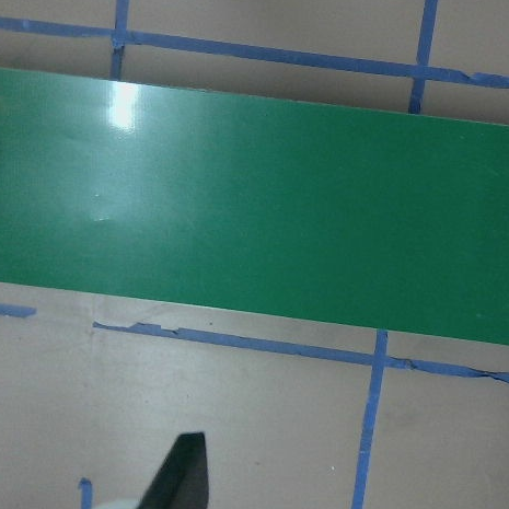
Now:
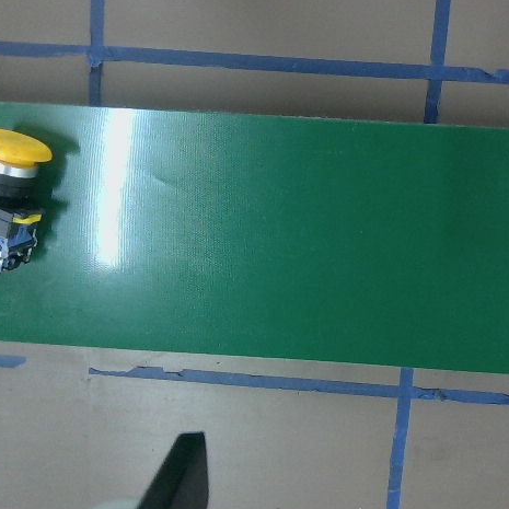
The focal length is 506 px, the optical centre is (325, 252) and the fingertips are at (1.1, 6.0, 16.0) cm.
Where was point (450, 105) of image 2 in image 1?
[432, 102]
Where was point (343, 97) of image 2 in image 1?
[338, 89]
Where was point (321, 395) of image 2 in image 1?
[303, 359]
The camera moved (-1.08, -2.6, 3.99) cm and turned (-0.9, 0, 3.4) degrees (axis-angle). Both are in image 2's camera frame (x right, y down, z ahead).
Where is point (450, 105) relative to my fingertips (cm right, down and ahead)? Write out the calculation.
Same point in image 1: (432, 102)
Lens distortion: small
Corrected for the turn = (432, 102) rotated by (0.9, 0, -3.4) degrees = (423, 87)
Shift in x = 423 - 450 = -27 px
Pixels from centre = 423 - 325 = 98 px
Depth = (focal length * move right - pixels from centre * move ahead) / shift = (506 * (-1.08) - 98 * 3.99) / (-27) = (-546.48 - 391.02) / (-27) = -937.5 / (-27) = 34.7 cm
Right of the camera = (x - centre x) * depth / focal length = (450 - 325) * 34.7 / 506 = 8.6 cm
Down from the camera = (y - centre y) * depth / focal length = (105 - 252) * 34.7 / 506 = -10.1 cm
From the fingertips = (right, down, depth) - fingertips = (8.6, -10.1, 34.7) - (1.1, 6.0, 16.0) = (7.5, -16.1, 18.7) cm
Between the fingers? no
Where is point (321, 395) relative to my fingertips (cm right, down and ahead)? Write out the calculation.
Same point in image 1: (303, 359)
Lens distortion: small
Corrected for the turn = (303, 359) rotated by (0.9, 0, -3.4) degrees = (309, 352)
Shift in y = 352 - 395 = -43 px
Pixels from centre = 352 - 252 = 100 px
Depth = (focal length * move down - pixels from centre * move ahead) / shift = (506 * (-2.6) - 100 * 3.99) / (-43) = (-1315.6 - 399) / (-43) = -1714.6 / (-43) = 39.9 cm
Right of the camera = (x - centre x) * depth / focal length = (321 - 325) * 39.9 / 506 = -0.3 cm
Down from the camera = (y - centre y) * depth / focal length = (395 - 252) * 39.9 / 506 = 11.3 cm
From the fingertips = (right, down, depth) - fingertips = (-0.3, 11.3, 39.9) - (1.1, 6.0, 16.0) = (-1.4, 5.3, 23.9) cm
Between the fingers? no
